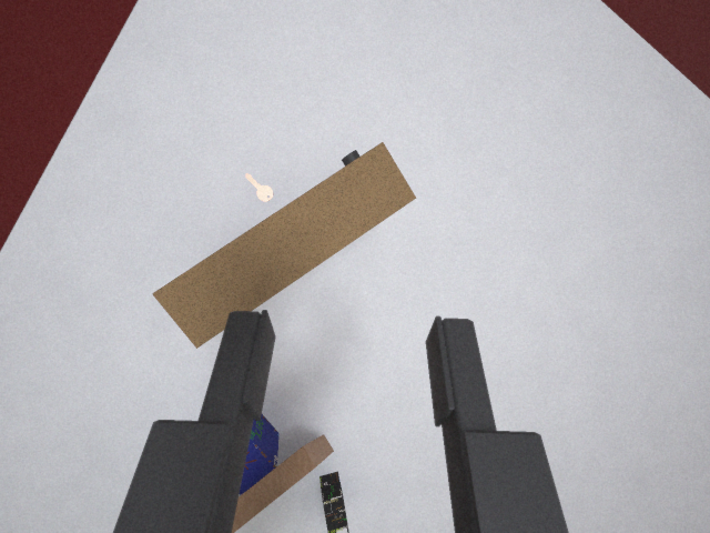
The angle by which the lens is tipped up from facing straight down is 12 degrees.
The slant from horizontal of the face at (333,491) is 90 degrees.
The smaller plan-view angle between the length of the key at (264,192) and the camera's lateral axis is 56 degrees.
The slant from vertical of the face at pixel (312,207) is 90 degrees.
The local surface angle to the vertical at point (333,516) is 90 degrees.
